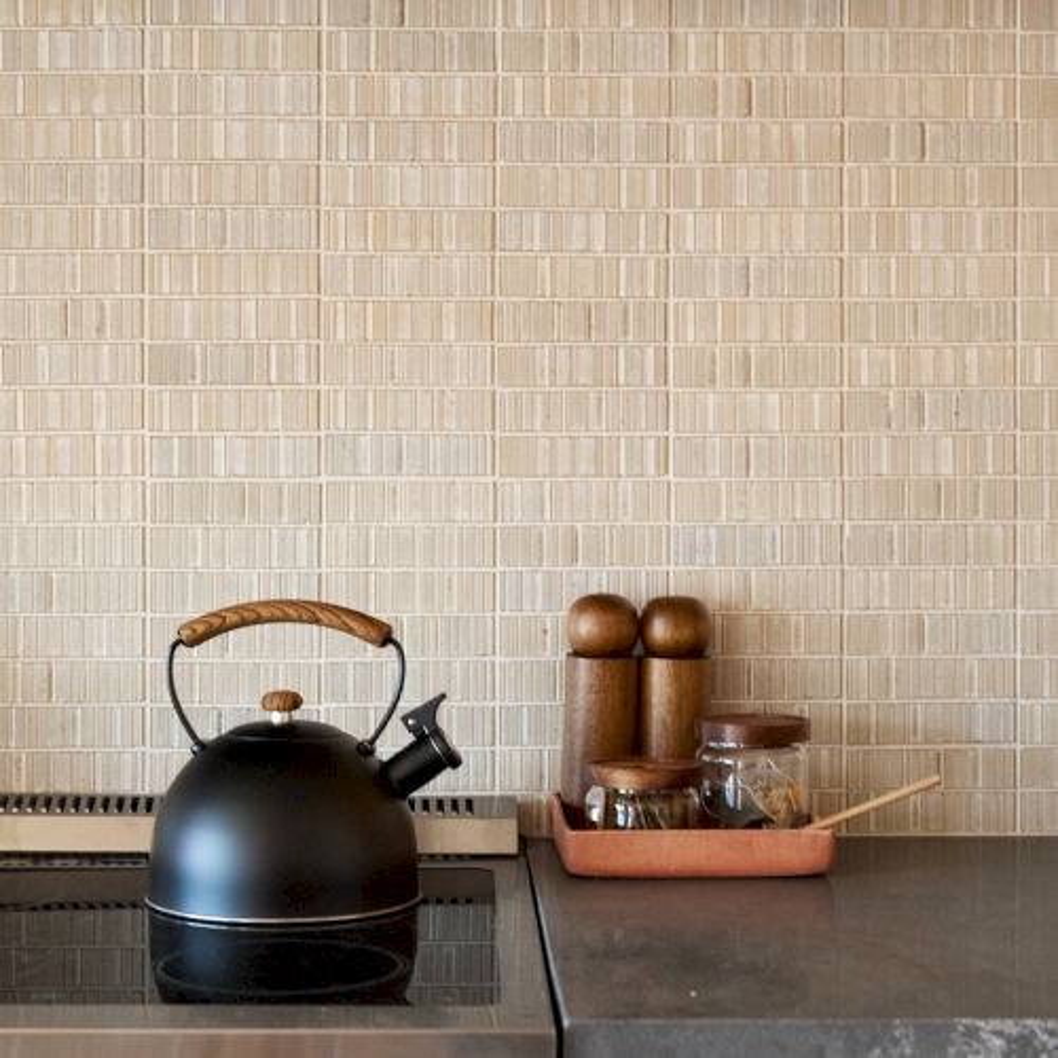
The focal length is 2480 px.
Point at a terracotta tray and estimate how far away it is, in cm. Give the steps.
Location: (688, 851)
Edge pixels: (555, 843), (832, 855)
Size in the image = √((832 - 555)² + (855 - 843)²) = 277 px
True size ≈ 22.9 cm
Distance = focal length × true size / size in the image = 2480 × 22.9 / 277 = 205.0 cm
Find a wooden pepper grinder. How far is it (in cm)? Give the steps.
Location: (597, 688)
Edge pixels: (580, 807), (610, 595)
Size in the image = √((610 - 580)² + (807 - 595)²) = 214 px
True size ≈ 18.7 cm
Distance = focal length × true size / size in the image = 2480 × 18.7 / 214 = 216.7 cm
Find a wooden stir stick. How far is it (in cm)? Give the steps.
Location: (874, 803)
Edge pixels: (805, 828), (938, 779)
Size in the image = √((938 - 805)² + (828 - 779)²) = 142 px
True size ≈ 11.8 cm
Distance = focal length × true size / size in the image = 2480 × 11.8 / 142 = 206.1 cm
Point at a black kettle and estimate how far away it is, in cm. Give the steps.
Location: (293, 803)
Edge pixels: (238, 921), (377, 621)
Size in the image = √((377 - 238)² + (921 - 621)²) = 331 px
True size ≈ 25.7 cm
Distance = focal length × true size / size in the image = 2480 × 25.7 / 331 = 192.6 cm
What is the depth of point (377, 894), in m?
1.93
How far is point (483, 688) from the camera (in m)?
2.24
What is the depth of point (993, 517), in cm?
225.7
